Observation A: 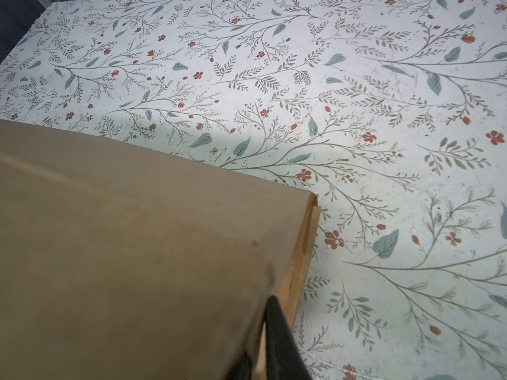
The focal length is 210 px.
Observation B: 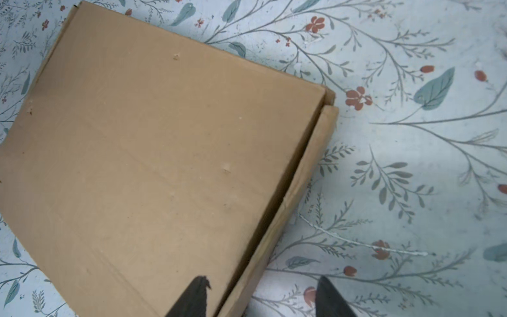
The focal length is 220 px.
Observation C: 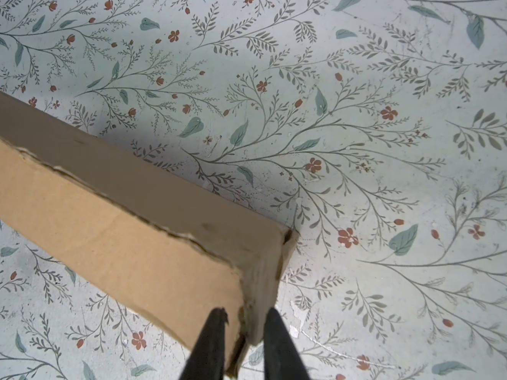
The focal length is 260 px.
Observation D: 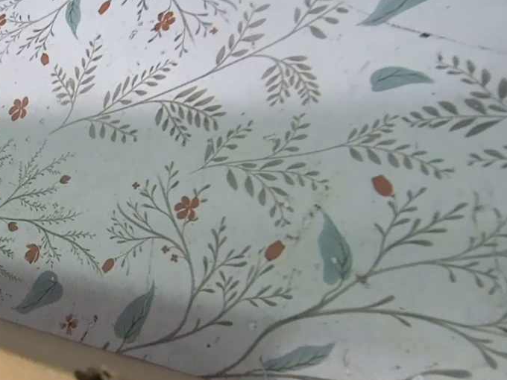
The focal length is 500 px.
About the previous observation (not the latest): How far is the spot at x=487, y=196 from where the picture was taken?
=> Estimated at 24.4 cm.
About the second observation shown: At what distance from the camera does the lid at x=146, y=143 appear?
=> Its depth is about 16.1 cm.
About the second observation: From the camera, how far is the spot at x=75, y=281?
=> It's 16.2 cm away.
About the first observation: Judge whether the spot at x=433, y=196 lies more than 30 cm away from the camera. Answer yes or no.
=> no
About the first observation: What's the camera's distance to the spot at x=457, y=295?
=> Estimated at 18.3 cm.
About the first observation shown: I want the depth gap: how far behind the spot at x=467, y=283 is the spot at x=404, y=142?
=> by 5.8 cm
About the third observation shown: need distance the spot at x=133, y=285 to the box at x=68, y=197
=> The distance is about 5.8 cm.
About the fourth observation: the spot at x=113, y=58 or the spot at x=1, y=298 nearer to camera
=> Closer: the spot at x=1, y=298
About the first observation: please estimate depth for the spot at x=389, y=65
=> It's about 28.6 cm away.
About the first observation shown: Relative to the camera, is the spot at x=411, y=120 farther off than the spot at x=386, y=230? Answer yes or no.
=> yes
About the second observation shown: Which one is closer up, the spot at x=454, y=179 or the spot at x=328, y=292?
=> That's the spot at x=328, y=292.
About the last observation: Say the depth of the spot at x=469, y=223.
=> 24.7 cm from the camera.
